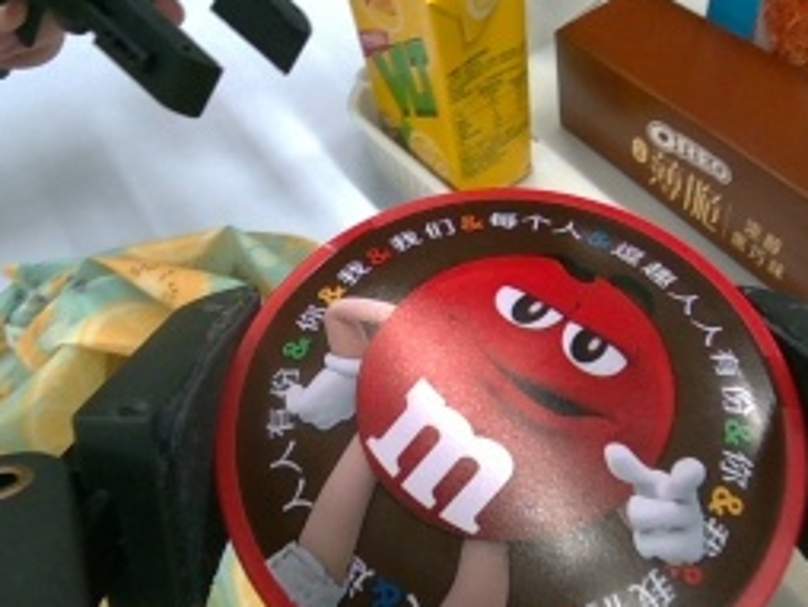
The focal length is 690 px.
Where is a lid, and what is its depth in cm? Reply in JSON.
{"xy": [507, 382], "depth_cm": 8.4}
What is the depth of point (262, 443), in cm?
8.1
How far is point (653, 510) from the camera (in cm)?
7.5
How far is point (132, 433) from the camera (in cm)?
6.8
